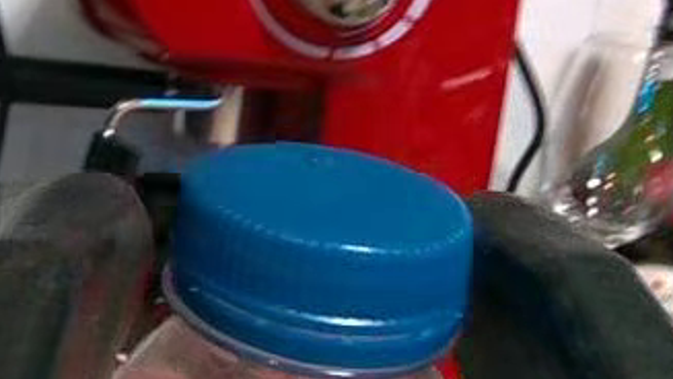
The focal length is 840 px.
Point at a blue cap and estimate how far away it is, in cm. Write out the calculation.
Location: (322, 258)
Edge pixels: (173, 233), (467, 285)
Apparent span = √((467 − 173)² + (285 − 233)²) = 299 px
Real span ≈ 3.0 cm
Depth = focal length × real span / apparent span = 840 × 3.0 / 299 = 8.4 cm
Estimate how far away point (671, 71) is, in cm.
49.8
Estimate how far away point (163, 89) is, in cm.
43.3
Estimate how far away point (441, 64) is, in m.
0.347
